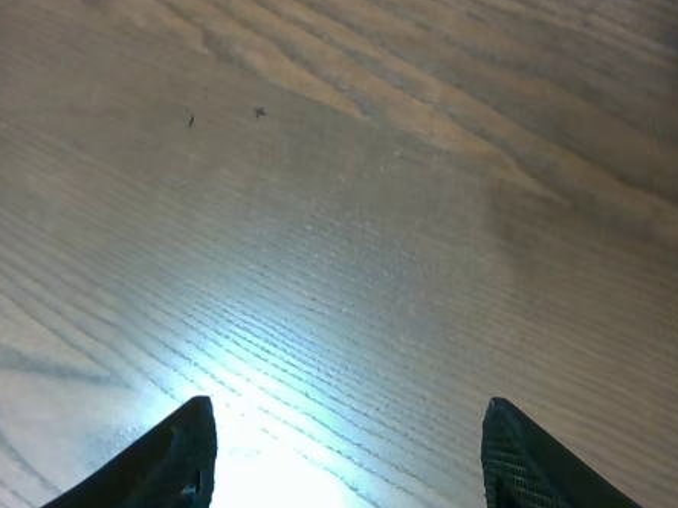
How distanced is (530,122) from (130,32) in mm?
220

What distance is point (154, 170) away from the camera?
271 mm

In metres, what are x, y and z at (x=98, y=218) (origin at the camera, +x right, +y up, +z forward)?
(-0.133, 0.019, 0.276)

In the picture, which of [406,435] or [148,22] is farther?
[148,22]

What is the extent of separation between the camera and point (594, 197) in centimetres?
23.2

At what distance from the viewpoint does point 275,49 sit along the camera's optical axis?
0.261 metres

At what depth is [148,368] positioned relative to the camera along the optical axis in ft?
0.878

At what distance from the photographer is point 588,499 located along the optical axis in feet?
0.199

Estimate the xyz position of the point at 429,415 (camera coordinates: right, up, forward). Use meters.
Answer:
(0.045, -0.080, 0.242)

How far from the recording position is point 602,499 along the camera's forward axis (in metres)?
0.061

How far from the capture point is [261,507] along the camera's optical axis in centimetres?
25.5

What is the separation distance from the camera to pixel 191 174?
0.267 m

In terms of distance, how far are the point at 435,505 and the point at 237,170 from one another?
7.76 inches

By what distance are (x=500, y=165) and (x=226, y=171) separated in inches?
5.51

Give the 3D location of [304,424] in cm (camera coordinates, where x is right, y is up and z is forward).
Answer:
(-1.7, -8.7, 25.3)

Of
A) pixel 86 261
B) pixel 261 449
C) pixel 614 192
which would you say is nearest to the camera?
pixel 614 192

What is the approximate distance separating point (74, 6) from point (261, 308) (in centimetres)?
20.3

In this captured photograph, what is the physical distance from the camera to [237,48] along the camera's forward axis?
0.265 meters

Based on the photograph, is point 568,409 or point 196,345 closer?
point 568,409

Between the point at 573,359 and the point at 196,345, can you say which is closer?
the point at 573,359

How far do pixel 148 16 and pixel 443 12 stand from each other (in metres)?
0.160

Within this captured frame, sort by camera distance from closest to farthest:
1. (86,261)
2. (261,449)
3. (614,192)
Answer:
(614,192) < (261,449) < (86,261)

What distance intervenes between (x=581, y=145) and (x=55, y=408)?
0.309 m
